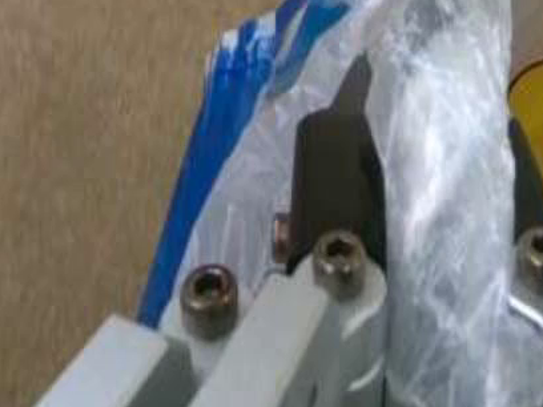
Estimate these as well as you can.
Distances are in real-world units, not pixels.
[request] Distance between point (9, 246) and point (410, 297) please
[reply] About 0.393 meters.
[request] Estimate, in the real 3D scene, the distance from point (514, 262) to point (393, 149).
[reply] About 0.024 meters apart.
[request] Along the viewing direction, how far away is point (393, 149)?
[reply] Approximately 0.110 meters.
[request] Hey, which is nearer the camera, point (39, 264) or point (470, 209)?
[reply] Point (470, 209) is nearer.
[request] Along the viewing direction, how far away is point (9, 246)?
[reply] It's about 0.444 meters away.
